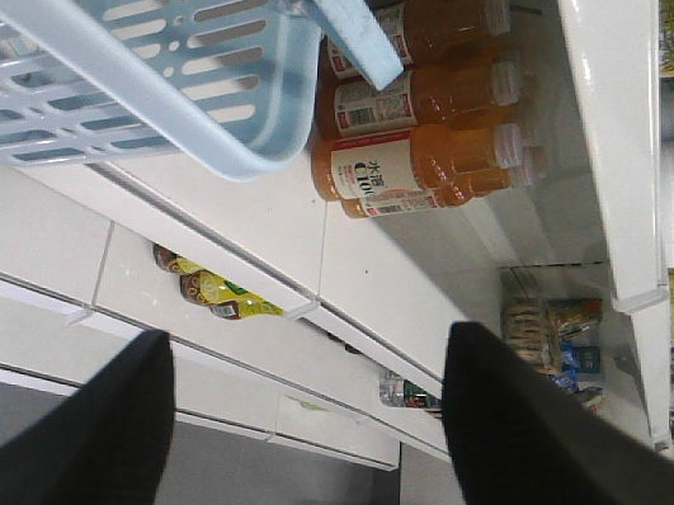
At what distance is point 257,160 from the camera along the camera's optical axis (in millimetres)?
250

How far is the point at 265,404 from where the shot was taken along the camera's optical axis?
1.521 m

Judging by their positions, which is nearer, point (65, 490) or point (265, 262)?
point (65, 490)

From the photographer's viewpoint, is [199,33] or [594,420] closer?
[594,420]

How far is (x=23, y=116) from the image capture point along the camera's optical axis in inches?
9.77

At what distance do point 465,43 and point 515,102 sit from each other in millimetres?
76

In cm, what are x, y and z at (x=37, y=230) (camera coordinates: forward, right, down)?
(67.5, -32.7, -2.4)

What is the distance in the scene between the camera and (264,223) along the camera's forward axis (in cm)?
55.6

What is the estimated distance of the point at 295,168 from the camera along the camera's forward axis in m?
0.601

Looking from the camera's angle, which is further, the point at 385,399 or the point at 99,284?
the point at 385,399

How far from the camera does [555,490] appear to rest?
3.03 inches

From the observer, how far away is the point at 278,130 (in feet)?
0.907

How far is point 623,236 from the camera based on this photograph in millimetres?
376

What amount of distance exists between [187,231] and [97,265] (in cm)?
34.3

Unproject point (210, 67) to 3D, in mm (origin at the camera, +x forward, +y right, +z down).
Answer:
(305, -63, -92)

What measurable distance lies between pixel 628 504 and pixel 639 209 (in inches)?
12.50

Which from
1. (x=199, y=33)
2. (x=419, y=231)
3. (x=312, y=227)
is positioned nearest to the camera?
(x=199, y=33)

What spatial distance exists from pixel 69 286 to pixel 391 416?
101.1 cm

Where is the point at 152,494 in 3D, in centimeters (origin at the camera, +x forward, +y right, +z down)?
(10.5, -3.0, 3.9)

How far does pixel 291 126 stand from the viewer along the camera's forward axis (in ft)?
0.911

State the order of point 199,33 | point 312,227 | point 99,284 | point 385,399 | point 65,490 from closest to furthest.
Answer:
point 65,490
point 199,33
point 312,227
point 99,284
point 385,399

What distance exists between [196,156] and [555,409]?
174mm

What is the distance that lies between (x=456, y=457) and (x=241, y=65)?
231 millimetres
